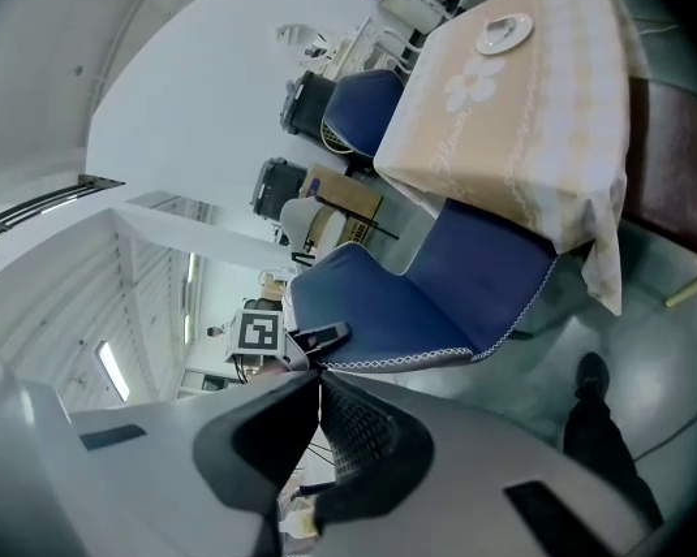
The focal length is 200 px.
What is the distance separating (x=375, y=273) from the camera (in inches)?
20.80

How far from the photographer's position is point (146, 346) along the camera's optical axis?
2.268 meters

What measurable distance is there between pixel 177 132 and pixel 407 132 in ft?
8.625

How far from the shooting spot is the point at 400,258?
135.5cm

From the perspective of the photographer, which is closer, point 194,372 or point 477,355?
point 477,355

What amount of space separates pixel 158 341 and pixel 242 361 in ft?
15.388

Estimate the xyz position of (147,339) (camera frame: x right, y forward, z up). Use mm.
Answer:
(-3543, 2378, -1120)

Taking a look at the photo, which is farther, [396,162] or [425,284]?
[425,284]

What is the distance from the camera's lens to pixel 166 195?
6.275 ft

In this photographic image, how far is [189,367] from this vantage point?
4018 millimetres

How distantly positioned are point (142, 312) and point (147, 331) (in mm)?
618

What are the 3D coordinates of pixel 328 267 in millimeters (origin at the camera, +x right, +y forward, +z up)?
(-52, 526, 30)

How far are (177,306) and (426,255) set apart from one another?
522.8cm

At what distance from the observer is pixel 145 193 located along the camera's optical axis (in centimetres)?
144.5

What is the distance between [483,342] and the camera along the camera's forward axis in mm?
418

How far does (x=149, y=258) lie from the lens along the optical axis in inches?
86.99

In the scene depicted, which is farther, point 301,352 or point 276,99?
point 276,99

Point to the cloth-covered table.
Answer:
[497,135]
